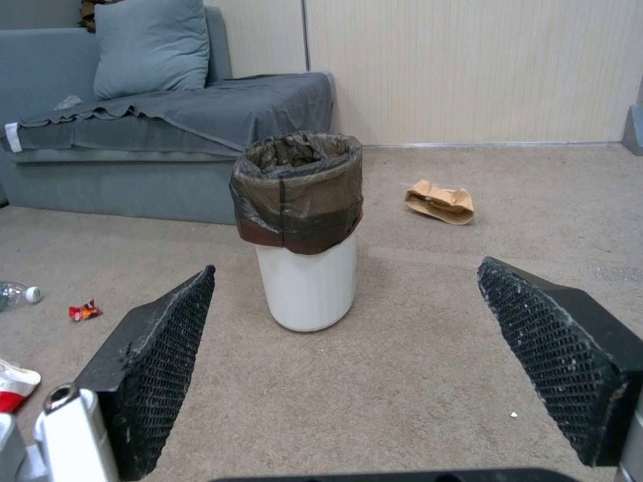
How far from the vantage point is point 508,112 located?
1357 millimetres

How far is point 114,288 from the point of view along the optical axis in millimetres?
870

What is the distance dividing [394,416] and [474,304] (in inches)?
11.42

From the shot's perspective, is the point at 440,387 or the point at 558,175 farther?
the point at 558,175

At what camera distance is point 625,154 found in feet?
3.914

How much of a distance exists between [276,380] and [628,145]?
1509 millimetres

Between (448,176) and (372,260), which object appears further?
(448,176)

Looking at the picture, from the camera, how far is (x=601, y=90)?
1.218 meters

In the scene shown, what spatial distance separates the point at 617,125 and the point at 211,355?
1.607m

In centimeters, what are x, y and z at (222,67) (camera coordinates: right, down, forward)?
(-49.1, -67.7, 163.9)

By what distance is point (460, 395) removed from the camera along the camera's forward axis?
0.511 metres

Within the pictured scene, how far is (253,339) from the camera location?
663mm

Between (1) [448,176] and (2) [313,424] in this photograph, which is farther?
(1) [448,176]

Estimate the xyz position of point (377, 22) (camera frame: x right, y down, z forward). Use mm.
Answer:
(250, -721, 1385)

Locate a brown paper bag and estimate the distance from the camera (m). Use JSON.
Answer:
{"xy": [440, 201], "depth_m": 0.964}

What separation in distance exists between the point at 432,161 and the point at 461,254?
0.627 m

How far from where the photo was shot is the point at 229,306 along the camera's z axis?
75.5 cm

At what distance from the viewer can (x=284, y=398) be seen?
0.543 meters
